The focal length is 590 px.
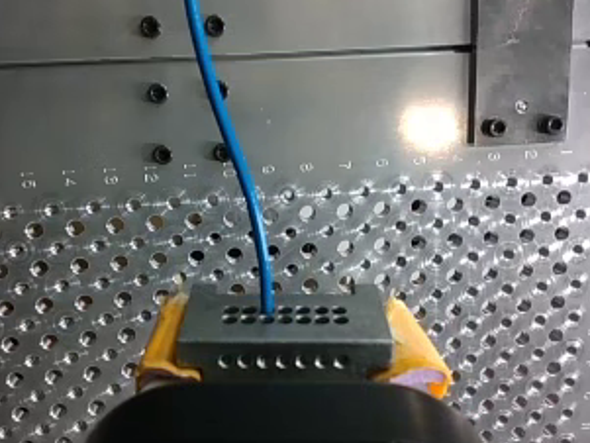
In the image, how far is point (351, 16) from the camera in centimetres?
29.6

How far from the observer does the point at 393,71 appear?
303 millimetres

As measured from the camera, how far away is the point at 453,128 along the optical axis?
313mm

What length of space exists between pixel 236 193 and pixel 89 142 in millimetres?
77

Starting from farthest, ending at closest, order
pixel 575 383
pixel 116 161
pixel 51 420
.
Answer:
1. pixel 575 383
2. pixel 51 420
3. pixel 116 161

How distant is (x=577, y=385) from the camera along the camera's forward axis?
1.151 feet

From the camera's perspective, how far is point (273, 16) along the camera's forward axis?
292 mm

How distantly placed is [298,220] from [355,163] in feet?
0.138

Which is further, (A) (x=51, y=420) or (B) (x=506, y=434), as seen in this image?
(B) (x=506, y=434)

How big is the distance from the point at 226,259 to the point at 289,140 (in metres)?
0.071

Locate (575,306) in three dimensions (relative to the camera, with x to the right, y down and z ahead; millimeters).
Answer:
(159, 49, 341)

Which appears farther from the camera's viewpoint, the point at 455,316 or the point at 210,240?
the point at 455,316

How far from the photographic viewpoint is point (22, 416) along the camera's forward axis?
31.6 cm

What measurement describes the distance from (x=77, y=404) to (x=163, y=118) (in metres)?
0.161

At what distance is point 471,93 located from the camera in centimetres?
30.9

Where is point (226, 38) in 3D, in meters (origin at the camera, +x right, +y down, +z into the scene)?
(-0.034, -0.090, 0.291)

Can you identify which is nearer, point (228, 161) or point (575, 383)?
point (228, 161)

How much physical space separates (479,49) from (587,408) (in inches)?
8.62

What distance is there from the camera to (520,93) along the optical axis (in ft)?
1.014

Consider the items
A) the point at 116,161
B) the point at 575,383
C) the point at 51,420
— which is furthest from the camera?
the point at 575,383

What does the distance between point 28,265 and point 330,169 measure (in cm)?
16.3

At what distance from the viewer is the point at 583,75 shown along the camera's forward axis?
1.035ft

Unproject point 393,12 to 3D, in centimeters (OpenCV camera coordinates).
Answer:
(4.9, -10.4, 29.8)
